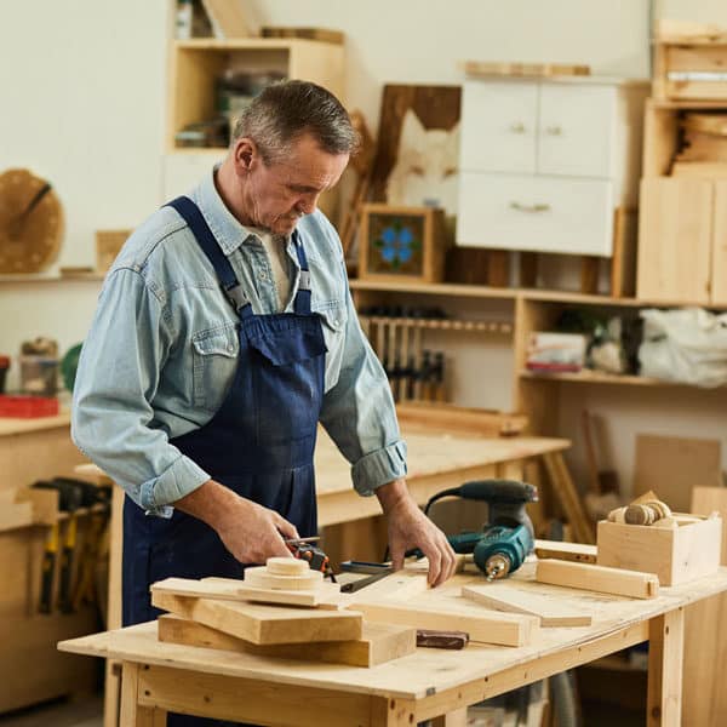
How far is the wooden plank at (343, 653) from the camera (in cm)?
399.1
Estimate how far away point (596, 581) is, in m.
4.95
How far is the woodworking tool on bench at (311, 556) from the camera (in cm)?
448.2
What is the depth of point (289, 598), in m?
3.98
